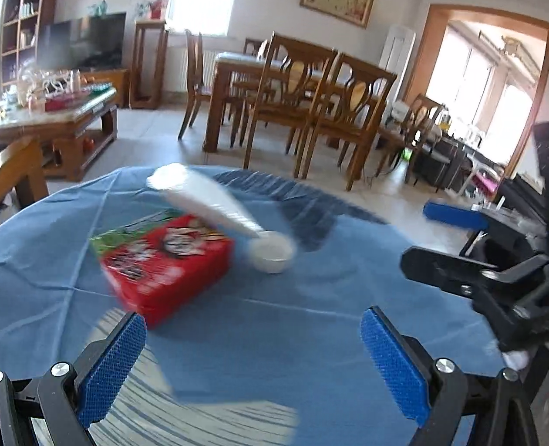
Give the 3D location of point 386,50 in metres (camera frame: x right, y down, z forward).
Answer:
(1.661, -2.502, 3.087)

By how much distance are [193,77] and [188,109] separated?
0.297 m

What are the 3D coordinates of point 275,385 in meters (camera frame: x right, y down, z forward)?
(0.003, 0.109, 0.159)

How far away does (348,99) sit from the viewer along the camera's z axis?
186.8 centimetres

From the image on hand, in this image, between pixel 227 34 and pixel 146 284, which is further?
pixel 227 34

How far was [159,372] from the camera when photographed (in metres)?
0.147

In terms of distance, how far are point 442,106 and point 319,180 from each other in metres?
1.827

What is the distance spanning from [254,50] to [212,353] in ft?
12.250

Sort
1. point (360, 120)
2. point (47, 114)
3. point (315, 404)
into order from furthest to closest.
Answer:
point (360, 120) > point (47, 114) > point (315, 404)

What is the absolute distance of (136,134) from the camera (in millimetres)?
2231

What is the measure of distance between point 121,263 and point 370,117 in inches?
89.29

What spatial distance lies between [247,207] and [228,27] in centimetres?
373.1

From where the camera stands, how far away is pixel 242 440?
12.2cm

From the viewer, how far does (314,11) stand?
9.508 ft

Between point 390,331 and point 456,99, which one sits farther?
point 456,99

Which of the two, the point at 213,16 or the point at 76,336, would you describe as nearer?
the point at 76,336

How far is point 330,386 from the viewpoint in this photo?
0.165 metres

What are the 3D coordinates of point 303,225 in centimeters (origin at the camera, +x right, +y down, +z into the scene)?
(3.4, 0.3, 31.1)

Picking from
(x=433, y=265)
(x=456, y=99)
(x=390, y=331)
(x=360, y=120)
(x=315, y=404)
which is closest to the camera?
(x=390, y=331)

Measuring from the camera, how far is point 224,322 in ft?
0.631

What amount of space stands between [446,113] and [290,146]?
8.160 ft

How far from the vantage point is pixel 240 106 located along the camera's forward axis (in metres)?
2.132

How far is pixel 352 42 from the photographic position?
3.205 metres
